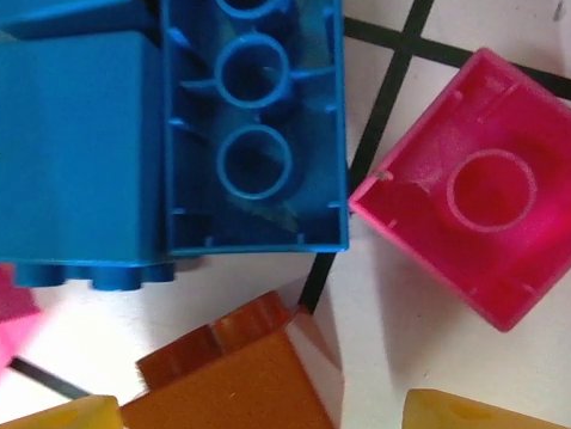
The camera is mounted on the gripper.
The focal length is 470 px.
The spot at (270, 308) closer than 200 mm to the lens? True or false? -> true
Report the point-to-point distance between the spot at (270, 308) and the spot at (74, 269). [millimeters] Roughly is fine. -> 37 mm
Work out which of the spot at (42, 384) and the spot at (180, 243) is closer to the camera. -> the spot at (180, 243)
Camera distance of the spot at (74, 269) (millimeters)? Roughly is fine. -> 84 mm
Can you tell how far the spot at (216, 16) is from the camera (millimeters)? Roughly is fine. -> 96 mm
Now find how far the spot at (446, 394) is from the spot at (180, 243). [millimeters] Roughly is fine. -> 55 mm
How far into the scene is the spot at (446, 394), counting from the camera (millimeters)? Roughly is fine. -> 85 mm
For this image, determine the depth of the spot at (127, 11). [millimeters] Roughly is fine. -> 81 mm
